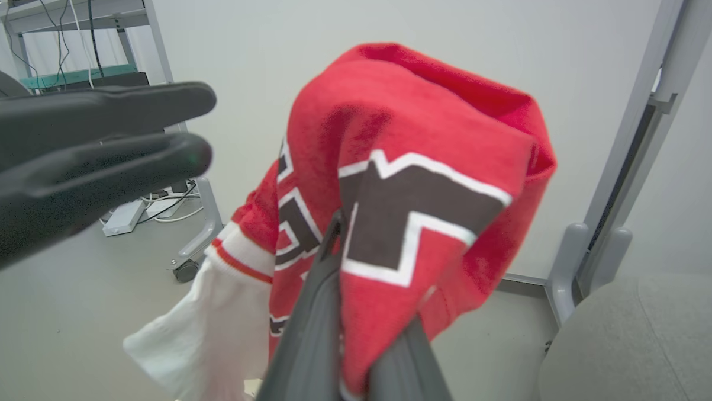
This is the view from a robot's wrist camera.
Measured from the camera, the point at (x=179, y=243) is 97 centimeters away.
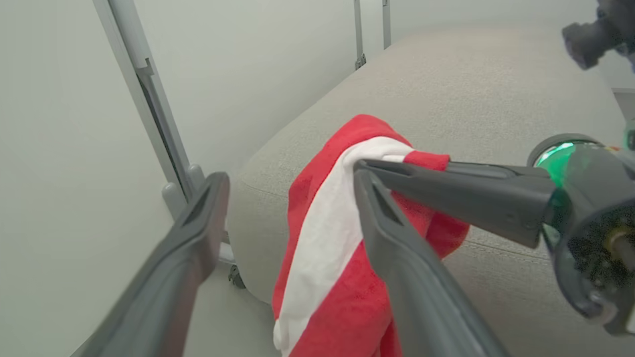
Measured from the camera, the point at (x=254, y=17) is 86 centimeters away.
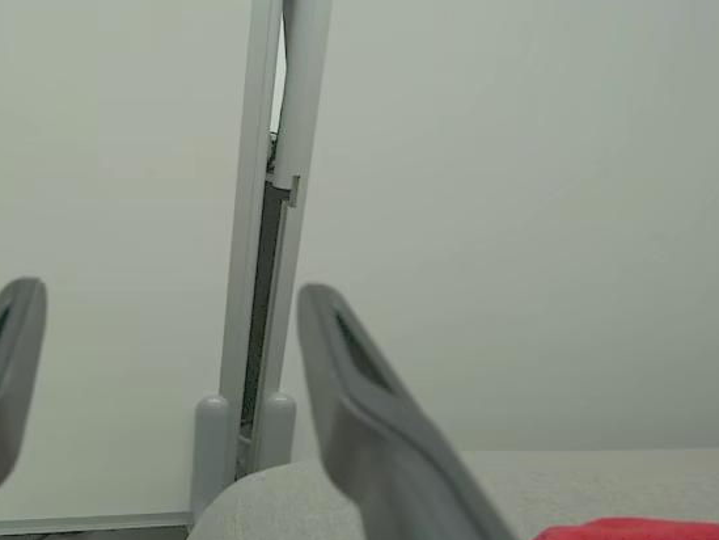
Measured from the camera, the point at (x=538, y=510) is 44 centimeters away.
